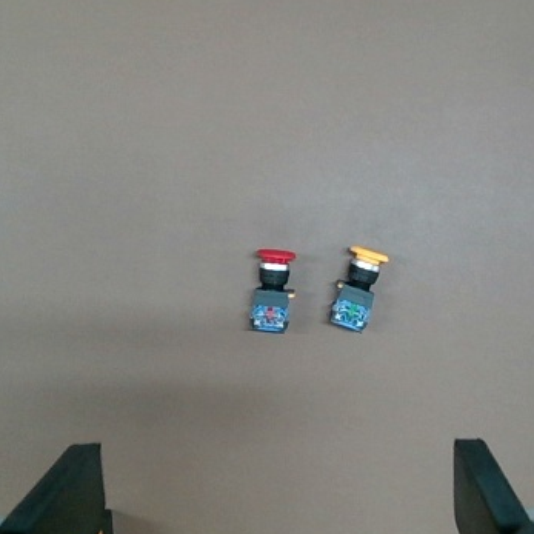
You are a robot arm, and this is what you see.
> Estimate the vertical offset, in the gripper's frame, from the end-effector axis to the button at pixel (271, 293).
down: 4.1 centimeters
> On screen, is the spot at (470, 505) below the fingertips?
yes
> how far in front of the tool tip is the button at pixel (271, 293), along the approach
about 39.7 centimeters
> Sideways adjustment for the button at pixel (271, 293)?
left: 2.9 centimeters
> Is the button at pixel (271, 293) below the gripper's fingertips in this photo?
no
